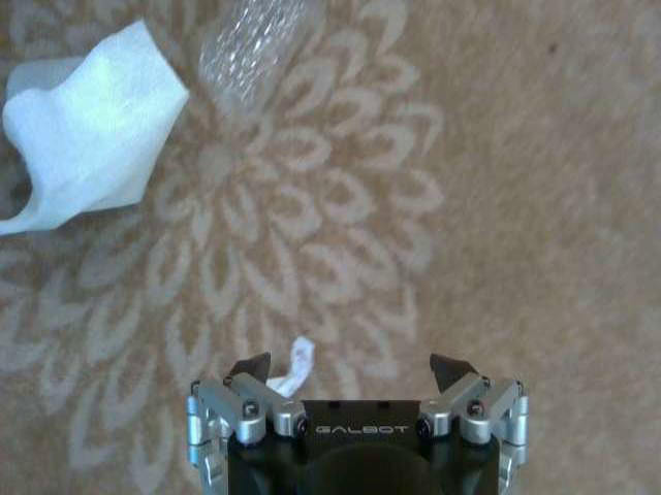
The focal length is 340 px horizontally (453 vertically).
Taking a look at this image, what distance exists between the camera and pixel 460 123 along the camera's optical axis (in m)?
0.338

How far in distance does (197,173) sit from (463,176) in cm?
25.5

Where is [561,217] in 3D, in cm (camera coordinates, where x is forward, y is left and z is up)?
(33.7, -23.1, 2.6)

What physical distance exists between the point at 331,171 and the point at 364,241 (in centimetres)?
6.0

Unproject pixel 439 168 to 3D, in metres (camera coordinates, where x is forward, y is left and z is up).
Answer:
(0.330, -0.104, 0.062)

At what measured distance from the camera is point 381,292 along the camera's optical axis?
1.026ft

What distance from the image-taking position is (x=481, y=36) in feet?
1.151

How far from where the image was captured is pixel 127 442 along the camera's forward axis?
10.98 inches

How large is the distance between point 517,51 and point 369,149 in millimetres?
183

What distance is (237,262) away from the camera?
0.303 m

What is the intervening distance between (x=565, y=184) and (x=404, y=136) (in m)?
0.172

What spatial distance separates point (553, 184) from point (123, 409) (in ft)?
1.427

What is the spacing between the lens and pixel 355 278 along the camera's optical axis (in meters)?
0.312

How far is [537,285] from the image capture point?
32.8 cm

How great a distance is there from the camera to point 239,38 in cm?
31.0

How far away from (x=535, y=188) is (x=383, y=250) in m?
0.166

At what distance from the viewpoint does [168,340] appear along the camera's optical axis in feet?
0.953

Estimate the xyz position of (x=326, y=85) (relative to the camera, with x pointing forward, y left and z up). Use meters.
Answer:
(0.331, 0.007, 0.124)
